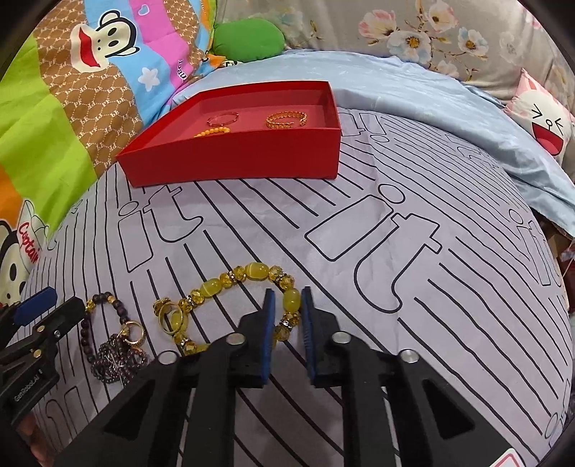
Is the camera closer to the point at (282,86) than to the point at (277,281)?

no

Please compare the point at (276,428) and the point at (160,76) and say which is nearer to the camera.

the point at (276,428)

Depth estimate for the point at (242,187), please. (in inches)

7.7 inches

